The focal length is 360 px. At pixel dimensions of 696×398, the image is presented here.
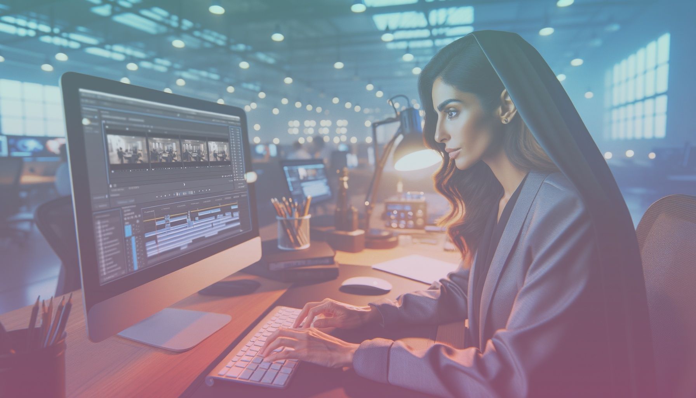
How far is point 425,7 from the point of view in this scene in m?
6.97

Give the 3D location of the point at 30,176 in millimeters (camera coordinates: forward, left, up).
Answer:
(6992, 6189, 443)

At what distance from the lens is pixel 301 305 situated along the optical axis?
101cm

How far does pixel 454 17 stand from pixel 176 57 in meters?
8.41

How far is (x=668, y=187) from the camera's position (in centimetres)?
536

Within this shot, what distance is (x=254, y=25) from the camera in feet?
30.5

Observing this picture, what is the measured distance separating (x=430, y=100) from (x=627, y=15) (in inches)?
432

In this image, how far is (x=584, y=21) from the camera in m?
9.23

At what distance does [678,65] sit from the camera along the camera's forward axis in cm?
735

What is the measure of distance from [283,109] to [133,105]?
22.5 meters

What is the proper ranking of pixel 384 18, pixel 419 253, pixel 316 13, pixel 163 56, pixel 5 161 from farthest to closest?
pixel 163 56 > pixel 384 18 > pixel 316 13 > pixel 5 161 > pixel 419 253

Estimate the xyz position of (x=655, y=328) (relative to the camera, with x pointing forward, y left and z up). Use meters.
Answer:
(0.78, -0.67, -0.28)

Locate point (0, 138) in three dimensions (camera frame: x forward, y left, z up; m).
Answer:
(7.17, 6.95, 1.20)

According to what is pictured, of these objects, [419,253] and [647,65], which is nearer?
[419,253]

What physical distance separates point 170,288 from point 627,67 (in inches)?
506

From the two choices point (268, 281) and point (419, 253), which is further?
point (419, 253)

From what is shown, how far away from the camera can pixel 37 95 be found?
12.9m

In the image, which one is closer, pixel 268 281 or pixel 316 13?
pixel 268 281

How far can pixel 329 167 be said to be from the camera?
7.07m

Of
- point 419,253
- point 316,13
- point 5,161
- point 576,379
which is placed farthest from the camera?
point 316,13

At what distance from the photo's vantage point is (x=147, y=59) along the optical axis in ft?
33.8

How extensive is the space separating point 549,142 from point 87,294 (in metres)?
0.86

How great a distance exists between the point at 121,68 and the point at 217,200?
15.0 meters
